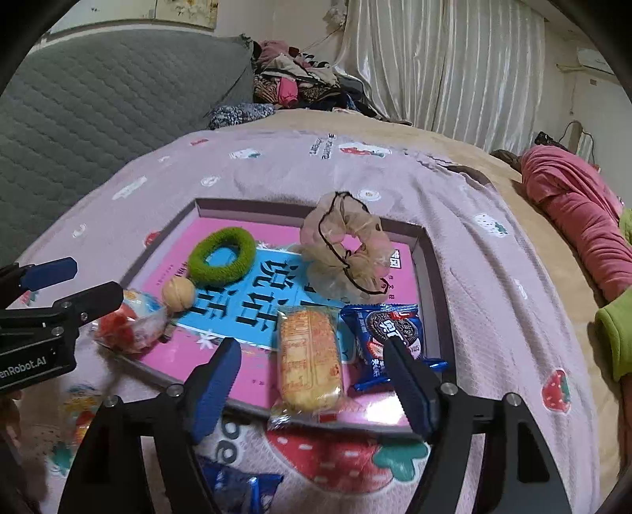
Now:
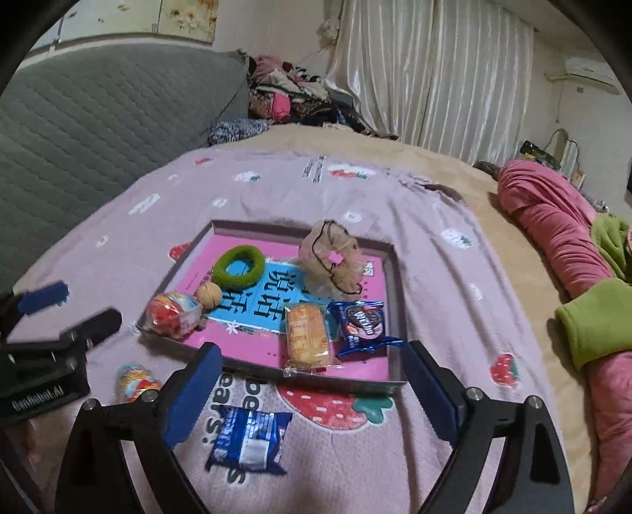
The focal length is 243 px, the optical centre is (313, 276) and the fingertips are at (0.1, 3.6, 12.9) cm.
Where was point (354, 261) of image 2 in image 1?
[376, 247]
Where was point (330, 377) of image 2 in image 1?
[342, 428]
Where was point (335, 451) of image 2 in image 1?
out of view
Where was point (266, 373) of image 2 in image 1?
[248, 412]
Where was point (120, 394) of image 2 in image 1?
[64, 424]
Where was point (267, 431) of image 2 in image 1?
[244, 504]
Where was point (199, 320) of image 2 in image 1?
[163, 328]
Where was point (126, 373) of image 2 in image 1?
[68, 399]
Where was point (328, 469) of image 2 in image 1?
out of view
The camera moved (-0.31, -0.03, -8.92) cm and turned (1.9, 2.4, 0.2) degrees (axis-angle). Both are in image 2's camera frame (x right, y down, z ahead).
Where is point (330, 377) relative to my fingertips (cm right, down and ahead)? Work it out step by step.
Same point in image 1: (342, 428)
Lens distortion: too large to triangulate
Depth ~ 20.6 cm
Right of the camera ~ 1.5 cm
Down from the camera ~ 9.1 cm
From the fingertips = (right, down, depth) - fingertips = (1.5, 9.1, 20.6) - (0.1, 3.6, 12.9) = (1.4, 5.5, 7.7) cm
Between the fingers? no
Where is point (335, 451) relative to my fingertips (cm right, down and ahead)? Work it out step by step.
Same point in image 1: out of view, so can't triangulate
Depth ~ 17.5 cm
Right of the camera ~ 2.0 cm
Down from the camera ~ 15.6 cm
From the fingertips = (right, down, depth) - fingertips = (2.0, 15.6, 17.5) - (0.1, 3.6, 12.9) = (1.9, 12.0, 4.6) cm
Between the fingers? no
